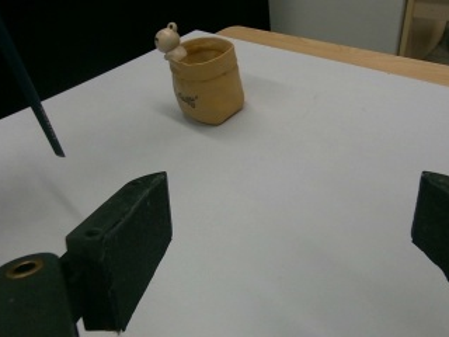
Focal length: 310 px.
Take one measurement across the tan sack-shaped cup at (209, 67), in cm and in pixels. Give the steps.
Physical span ≈ 7.3 cm
Edge pixels: (173, 81), (235, 58)
Span in the image = √((235 − 173)² + (81 − 58)²) = 66 px
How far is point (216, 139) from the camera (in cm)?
33.3
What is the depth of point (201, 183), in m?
0.287
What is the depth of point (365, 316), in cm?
18.4
